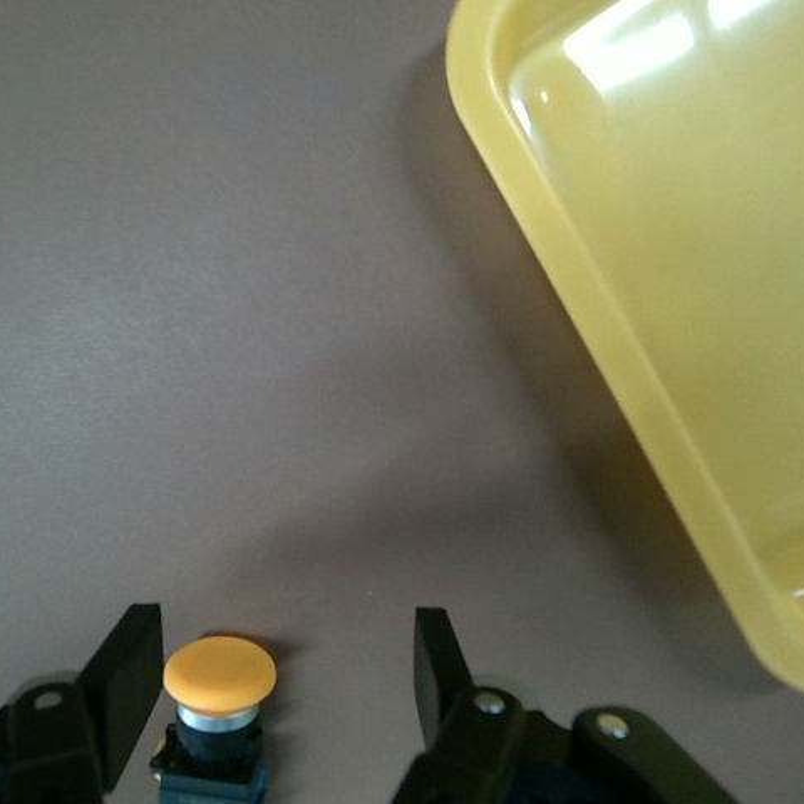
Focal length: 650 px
Operator: relative position of the orange-yellow cap wrt fingertips in gripper coords
Robot: It needs 29 mm to the left, 40 mm down and 53 mm forward.
Operator: Say whether the yellow tray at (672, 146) is less than 100 mm from the pincer tips.
Robot: No
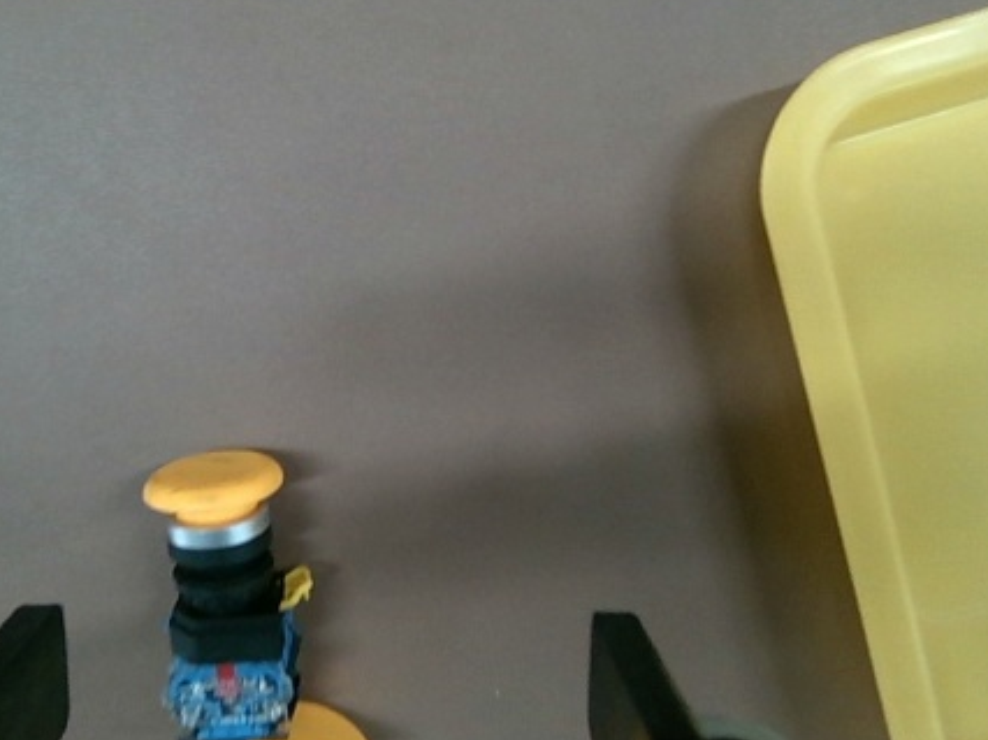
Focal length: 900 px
Operator: relative position of the yellow tray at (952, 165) wrt fingertips in gripper coords
Robot: It needs 174 mm to the right, 89 mm up and 106 mm forward.
